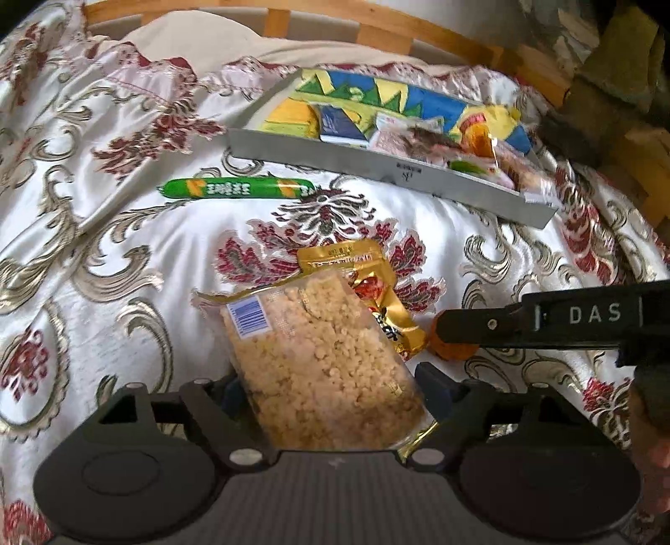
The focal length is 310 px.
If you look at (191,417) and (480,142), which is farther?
(480,142)

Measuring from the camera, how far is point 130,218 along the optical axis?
7.68 inches

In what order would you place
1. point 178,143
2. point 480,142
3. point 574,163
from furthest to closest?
point 574,163
point 480,142
point 178,143

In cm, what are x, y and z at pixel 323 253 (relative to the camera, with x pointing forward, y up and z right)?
(21.1, 2.6, -1.0)

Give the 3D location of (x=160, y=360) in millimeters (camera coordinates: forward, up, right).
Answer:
(145, -37, -96)

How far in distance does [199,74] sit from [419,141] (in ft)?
1.14

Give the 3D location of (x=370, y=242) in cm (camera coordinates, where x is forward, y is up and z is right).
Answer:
(22.8, 3.6, 2.4)

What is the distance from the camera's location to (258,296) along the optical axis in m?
0.14

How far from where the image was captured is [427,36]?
1.566 feet

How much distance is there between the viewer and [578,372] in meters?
0.19

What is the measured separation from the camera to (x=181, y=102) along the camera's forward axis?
0.30 m

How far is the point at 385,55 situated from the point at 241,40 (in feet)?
0.88

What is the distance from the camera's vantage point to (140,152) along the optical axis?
0.24m

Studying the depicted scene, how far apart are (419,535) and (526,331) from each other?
91mm

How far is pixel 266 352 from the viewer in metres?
0.13

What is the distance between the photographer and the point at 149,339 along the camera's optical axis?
14.8cm

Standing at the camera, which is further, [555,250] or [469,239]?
[555,250]

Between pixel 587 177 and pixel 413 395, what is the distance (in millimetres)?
419

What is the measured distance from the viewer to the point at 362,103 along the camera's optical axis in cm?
39.6

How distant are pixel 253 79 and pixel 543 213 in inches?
16.84

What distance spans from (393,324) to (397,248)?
0.221 feet

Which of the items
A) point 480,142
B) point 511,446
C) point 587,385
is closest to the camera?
point 511,446

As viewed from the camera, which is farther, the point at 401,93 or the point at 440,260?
the point at 401,93
